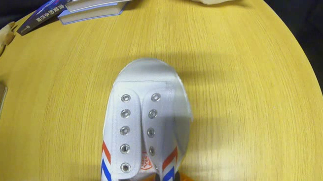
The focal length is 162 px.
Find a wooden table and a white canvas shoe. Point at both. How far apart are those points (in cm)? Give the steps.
Wooden table: at (243, 92), depth ~ 20.1 cm
White canvas shoe: at (145, 111), depth ~ 15.3 cm
Offset in the image plane ~ 12.8 cm
Depth offset = 20.1 - 15.3 = 4.8 cm
Straight-line distance = sqrt(offset in the image plane**2 + depth offset**2) = sqrt(12.8**2 + 4.8**2) = 13.7 cm
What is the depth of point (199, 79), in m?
0.211
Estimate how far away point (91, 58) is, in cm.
23.8
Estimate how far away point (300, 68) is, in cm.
20.9
